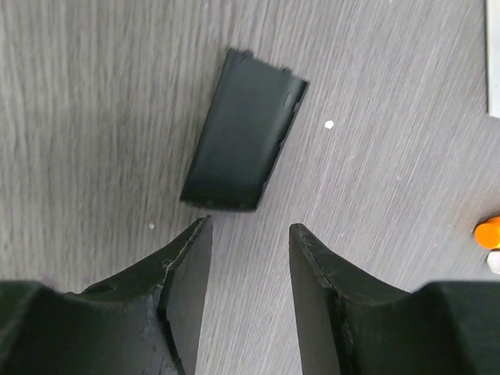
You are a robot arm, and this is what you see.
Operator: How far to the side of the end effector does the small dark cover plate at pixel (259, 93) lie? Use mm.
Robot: right 5 mm
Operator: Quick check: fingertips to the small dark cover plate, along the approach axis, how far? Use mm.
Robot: 37 mm
